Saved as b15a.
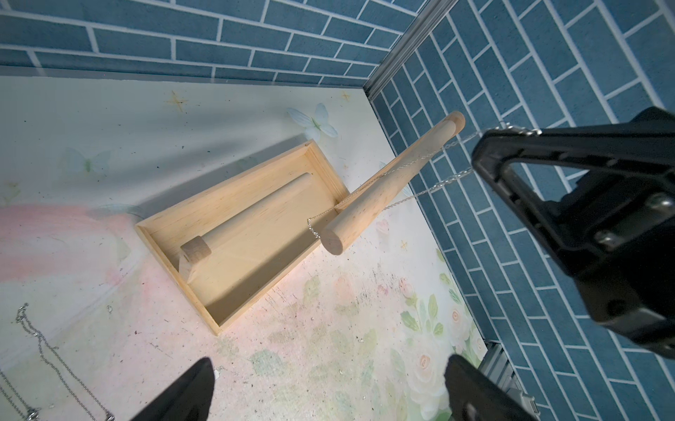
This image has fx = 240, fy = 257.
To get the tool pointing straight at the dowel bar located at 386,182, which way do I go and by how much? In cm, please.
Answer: right 4.2 cm and up 3.5 cm
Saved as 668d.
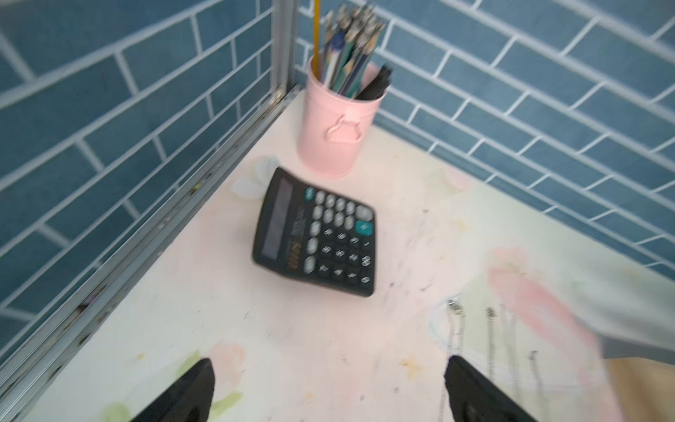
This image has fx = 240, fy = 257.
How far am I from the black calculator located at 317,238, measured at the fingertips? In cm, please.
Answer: approx. 18.0 cm
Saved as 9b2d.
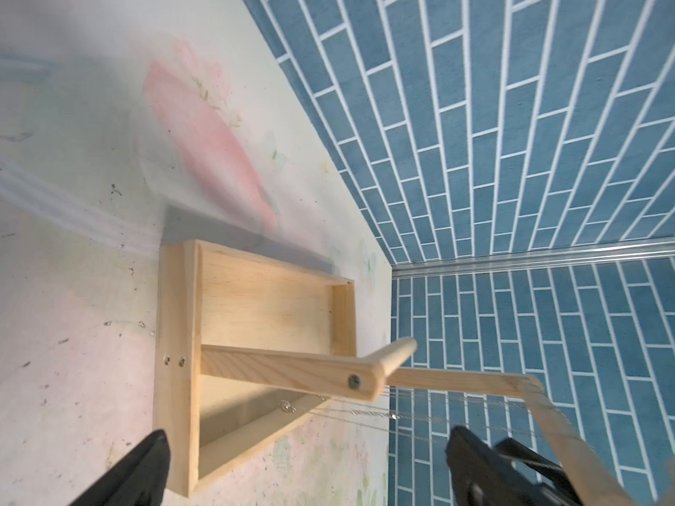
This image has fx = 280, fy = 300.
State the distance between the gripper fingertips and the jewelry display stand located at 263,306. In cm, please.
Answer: approx. 21.3 cm
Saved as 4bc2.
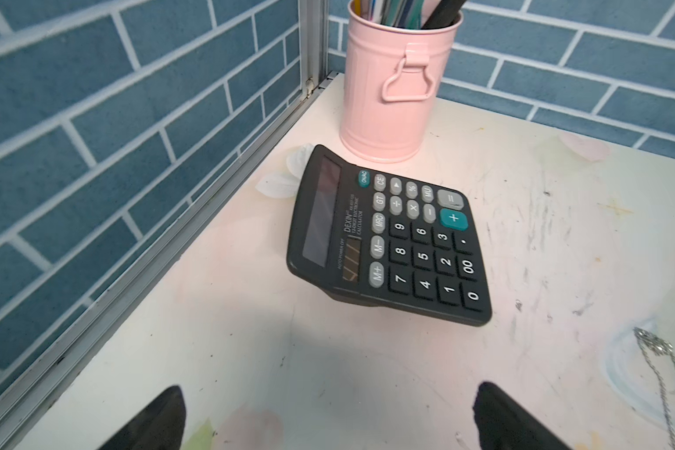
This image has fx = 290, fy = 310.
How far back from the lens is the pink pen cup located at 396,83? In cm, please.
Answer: approx. 24.5 cm
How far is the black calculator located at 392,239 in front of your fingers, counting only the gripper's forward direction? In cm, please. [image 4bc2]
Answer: approx. 12.3 cm
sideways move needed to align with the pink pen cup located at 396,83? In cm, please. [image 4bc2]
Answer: right 5.6 cm
